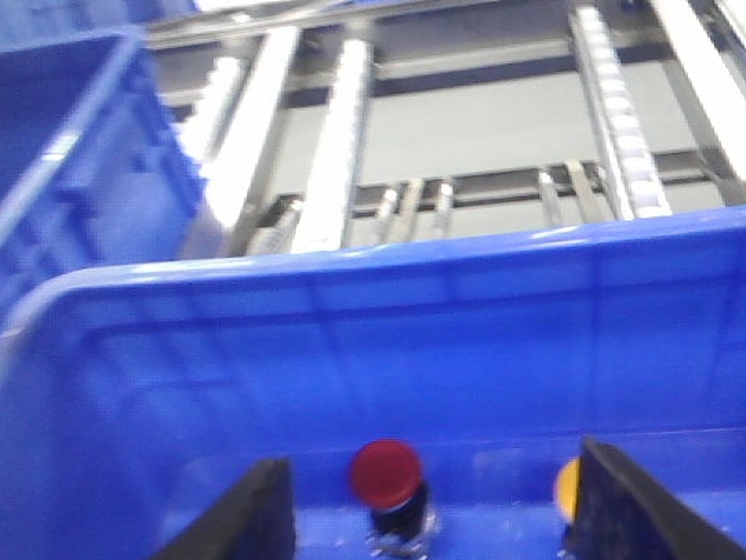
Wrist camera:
The large deep blue plastic crate at column 694, row 341: which way does the red button have to move to get there, right or left?
Right
If the gripper were moved 0.41m forward, would its fingertips stop short of the large deep blue plastic crate at column 694, row 341?
Nope
In the camera image, is the large deep blue plastic crate at column 694, row 341 up or down from the red button?
Up
